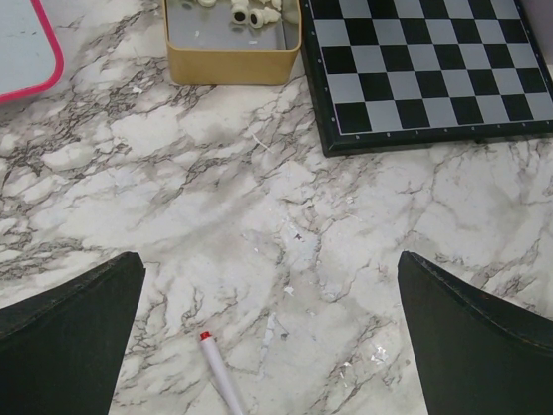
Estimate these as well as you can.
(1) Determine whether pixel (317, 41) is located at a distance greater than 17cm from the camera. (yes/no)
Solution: yes
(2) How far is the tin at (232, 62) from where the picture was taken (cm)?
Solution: 38cm
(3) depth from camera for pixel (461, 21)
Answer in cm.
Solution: 47cm
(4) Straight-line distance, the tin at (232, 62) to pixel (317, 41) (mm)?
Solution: 98mm
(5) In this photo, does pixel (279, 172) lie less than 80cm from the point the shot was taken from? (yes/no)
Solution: yes
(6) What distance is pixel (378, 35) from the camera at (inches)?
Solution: 17in
